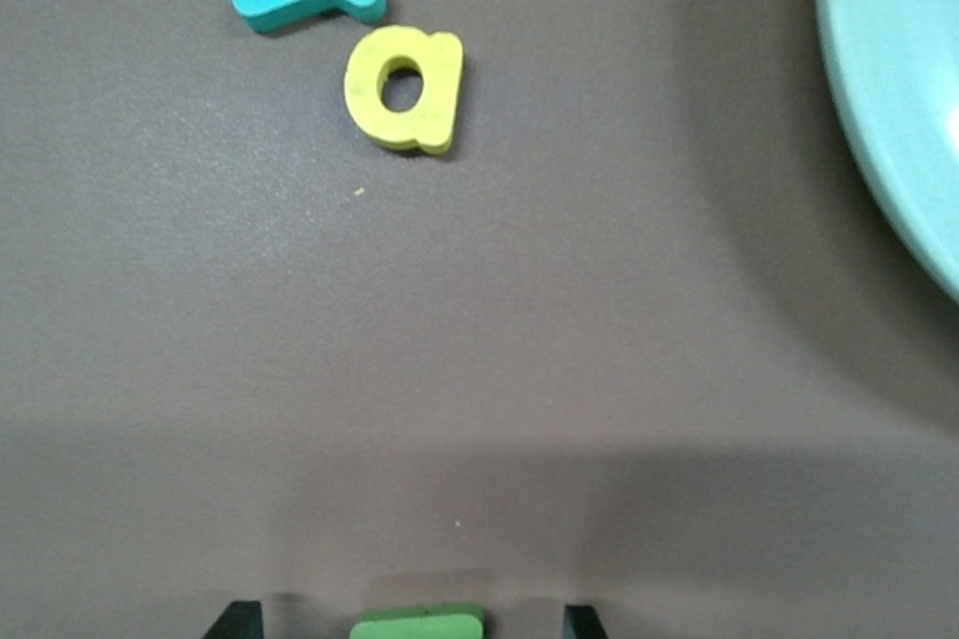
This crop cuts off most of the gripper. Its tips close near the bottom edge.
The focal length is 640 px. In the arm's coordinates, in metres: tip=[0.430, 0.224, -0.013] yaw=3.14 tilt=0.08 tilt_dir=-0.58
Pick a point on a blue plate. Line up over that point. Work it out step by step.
Blue plate: at (905, 58)
Spot straight below the gripper: (417, 631)
Offset right in the image ≈ 0.102 m
Offset up in the image ≈ 0.128 m
Image right, in the arm's axes = (cos(yaw), sin(yaw)) = (cos(3.14), sin(3.14)) = (-1.000, 0.002)
Image up, in the arm's axes = (-sin(yaw), cos(yaw)) = (-0.002, -1.000)
Move = offset right * image right + offset up * image up = 0.102 * (-1.000, 0.002) + 0.128 * (-0.002, -1.000) = (-0.102, -0.128) m
Target = tip + move = (0.430, 0.224) + (-0.102, -0.128) = (0.328, 0.096) m
Distance to move = sqrt((-0.102)^2 + (-0.128)^2) = 0.164 m
Lined up before the move (within 0.02 m)? 0.164 >= 0.02, so no
